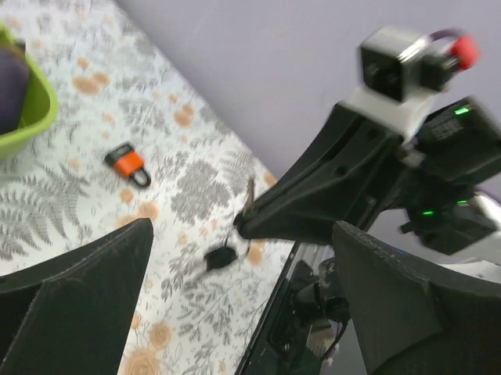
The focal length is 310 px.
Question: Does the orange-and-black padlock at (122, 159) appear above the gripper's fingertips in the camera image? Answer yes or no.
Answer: Yes

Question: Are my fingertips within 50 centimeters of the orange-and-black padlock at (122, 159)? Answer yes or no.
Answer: Yes

